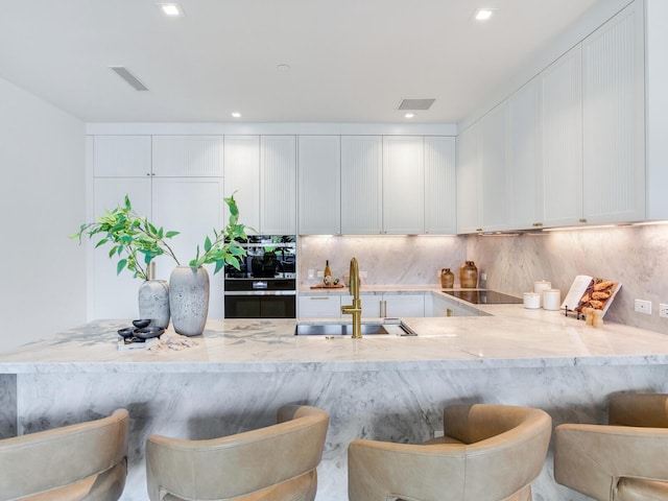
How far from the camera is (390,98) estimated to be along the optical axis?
341 centimetres

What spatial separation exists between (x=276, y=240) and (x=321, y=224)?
20.1 inches

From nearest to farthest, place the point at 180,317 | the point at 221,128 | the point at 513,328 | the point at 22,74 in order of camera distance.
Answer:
the point at 180,317 < the point at 513,328 < the point at 22,74 < the point at 221,128

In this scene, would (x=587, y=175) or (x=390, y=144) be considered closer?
(x=587, y=175)

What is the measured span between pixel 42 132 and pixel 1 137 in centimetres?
47

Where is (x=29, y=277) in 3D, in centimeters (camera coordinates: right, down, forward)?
(-260, 23, 332)

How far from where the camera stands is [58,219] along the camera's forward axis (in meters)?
3.67

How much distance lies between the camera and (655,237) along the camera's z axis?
2010 mm

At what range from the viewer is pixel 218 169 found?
409cm

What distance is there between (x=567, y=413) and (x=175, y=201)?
12.5 feet

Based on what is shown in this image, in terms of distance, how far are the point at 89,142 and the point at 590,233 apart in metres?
4.60

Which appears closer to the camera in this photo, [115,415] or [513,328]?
[115,415]

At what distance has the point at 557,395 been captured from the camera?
163cm

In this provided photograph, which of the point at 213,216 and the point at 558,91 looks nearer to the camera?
the point at 558,91

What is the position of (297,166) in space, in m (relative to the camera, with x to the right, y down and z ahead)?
(-0.38, -0.89, 4.12)

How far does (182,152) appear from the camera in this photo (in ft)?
13.4

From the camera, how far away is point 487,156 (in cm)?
343

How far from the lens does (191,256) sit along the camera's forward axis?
410 cm

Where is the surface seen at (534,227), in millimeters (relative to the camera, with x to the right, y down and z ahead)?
(1375, -161, 2662)

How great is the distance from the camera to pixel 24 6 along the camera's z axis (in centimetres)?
209

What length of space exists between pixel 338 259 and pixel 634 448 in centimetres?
351

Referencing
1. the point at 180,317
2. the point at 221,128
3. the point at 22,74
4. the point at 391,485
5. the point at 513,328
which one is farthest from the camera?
the point at 221,128

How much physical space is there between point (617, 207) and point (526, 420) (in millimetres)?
1354
